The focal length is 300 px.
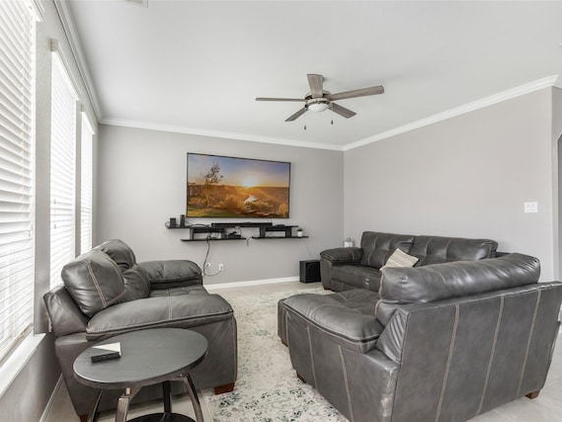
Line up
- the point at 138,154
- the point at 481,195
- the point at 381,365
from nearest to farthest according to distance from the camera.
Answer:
the point at 381,365 < the point at 481,195 < the point at 138,154

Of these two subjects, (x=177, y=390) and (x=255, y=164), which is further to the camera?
(x=255, y=164)

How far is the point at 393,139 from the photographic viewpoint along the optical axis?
16.2 feet

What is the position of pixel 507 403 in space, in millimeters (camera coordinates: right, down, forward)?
(1420, 1211, 1911)

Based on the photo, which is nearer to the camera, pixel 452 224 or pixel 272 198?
pixel 452 224

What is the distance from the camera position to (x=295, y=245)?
5553mm

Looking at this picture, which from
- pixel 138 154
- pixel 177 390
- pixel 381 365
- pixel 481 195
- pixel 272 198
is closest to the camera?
pixel 381 365

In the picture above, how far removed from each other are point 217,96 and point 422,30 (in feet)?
7.16

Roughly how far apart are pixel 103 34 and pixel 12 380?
237 centimetres

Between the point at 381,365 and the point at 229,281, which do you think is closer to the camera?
the point at 381,365

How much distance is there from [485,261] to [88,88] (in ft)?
12.5

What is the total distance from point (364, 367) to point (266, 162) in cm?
421

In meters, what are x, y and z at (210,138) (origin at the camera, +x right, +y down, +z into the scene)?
(-1.16, -1.18, 4.90)

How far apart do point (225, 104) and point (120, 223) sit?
2.31 metres

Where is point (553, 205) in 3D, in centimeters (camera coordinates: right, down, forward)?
(276, -6, 309)

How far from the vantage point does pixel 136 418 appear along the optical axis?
5.07ft

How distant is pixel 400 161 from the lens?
4823mm

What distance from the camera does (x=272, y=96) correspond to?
3522mm

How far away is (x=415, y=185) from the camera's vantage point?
458cm

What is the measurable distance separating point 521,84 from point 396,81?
1.35 meters

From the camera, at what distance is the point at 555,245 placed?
10.2 feet

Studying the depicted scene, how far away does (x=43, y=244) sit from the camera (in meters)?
1.72

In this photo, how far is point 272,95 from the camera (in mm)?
3487
